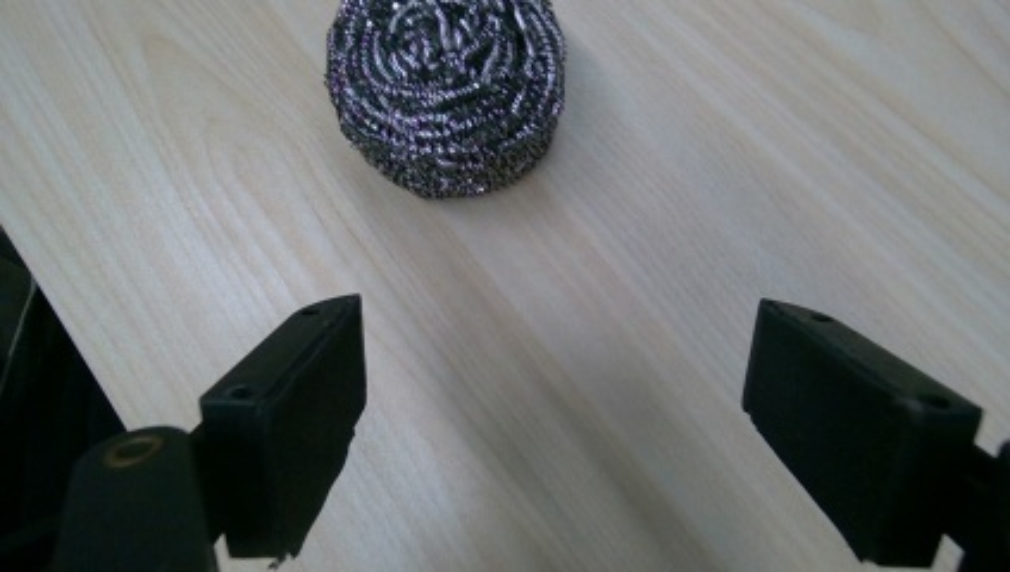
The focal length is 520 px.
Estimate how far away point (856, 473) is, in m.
0.07
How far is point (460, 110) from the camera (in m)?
0.11
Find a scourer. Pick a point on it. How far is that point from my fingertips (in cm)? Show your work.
Where the fingertips would meet: pixel (545, 315), depth ≈ 11.2 cm
Scourer: pixel (446, 91), depth ≈ 11.3 cm
Ahead = object depth - fingertip depth = 11.3 - 11.2 = 0.1 cm
Right of the fingertips ≈ -2.1 cm
Down from the fingertips ≈ -4.9 cm
Straight-line distance = √(ahead² + right² + down²) = √(0.1² + (-2.1)² + (-4.9)²) = 5.3 cm
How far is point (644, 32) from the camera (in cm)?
15.2
